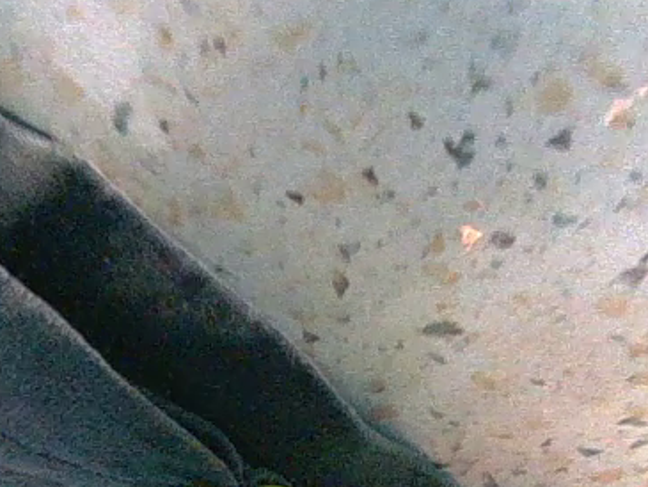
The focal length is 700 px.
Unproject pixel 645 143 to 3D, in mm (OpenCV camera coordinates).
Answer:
(30, -9, 71)

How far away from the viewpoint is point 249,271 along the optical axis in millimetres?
81

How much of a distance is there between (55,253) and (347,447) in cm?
4.3

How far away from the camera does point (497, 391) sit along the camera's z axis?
8.9 cm

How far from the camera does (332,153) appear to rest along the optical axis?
0.073 meters

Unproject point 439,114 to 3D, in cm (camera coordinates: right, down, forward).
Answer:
(1.1, -1.2, 7.0)

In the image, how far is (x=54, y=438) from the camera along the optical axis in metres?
0.082

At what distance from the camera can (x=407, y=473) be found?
9.2 centimetres

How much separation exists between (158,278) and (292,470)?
0.031 meters

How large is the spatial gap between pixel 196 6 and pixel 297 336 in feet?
0.134

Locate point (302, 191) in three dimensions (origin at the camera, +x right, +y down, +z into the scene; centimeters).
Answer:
(-0.2, -0.6, 7.5)

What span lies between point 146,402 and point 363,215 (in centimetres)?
3.3

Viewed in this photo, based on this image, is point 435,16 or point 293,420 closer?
point 435,16

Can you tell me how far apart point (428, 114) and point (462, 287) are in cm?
2.1

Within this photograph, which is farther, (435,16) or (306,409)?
(306,409)

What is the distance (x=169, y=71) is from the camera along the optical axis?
0.225ft

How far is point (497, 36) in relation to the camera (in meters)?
0.066

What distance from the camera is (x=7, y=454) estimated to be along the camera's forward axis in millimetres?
84

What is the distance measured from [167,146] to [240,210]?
0.011 metres

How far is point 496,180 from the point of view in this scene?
0.241ft
